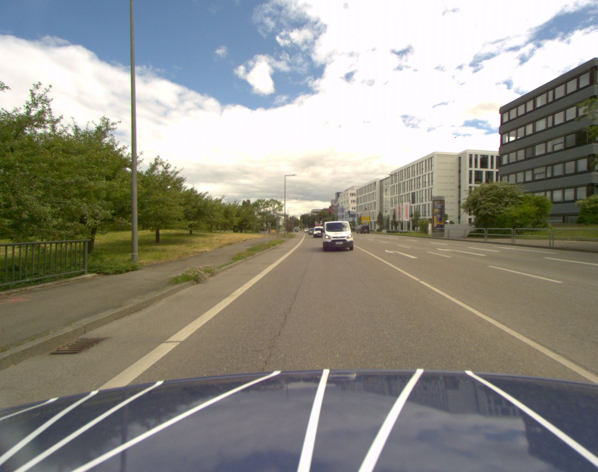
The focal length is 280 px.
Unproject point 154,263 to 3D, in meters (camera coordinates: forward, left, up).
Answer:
(12.73, 6.14, -1.18)

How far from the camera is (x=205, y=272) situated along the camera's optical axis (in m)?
9.52

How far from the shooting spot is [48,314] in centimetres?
583

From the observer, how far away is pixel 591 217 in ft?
80.8

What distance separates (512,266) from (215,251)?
17.2 meters

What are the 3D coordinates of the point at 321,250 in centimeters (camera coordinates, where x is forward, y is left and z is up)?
(2016, -175, -107)

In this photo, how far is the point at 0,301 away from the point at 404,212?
58.7 m

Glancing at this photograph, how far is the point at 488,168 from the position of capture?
56.9m

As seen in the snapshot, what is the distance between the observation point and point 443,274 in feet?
29.0

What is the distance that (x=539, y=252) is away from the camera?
13401mm

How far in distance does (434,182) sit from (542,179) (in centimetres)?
2657

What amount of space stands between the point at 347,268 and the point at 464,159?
61.5 m

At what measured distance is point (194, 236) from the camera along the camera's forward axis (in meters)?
31.0

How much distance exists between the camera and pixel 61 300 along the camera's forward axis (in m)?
6.73

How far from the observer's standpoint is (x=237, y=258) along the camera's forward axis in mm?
14325

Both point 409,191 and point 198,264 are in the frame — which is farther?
point 409,191

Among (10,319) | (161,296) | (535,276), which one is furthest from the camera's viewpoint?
(535,276)

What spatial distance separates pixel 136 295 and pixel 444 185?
214 ft

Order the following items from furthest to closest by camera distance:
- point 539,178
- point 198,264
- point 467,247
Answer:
point 539,178
point 467,247
point 198,264

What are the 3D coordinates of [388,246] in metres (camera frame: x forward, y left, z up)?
(21.24, -7.19, -0.80)

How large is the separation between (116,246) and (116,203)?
849cm

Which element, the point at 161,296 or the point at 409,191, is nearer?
the point at 161,296

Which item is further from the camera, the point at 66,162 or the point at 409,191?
the point at 409,191
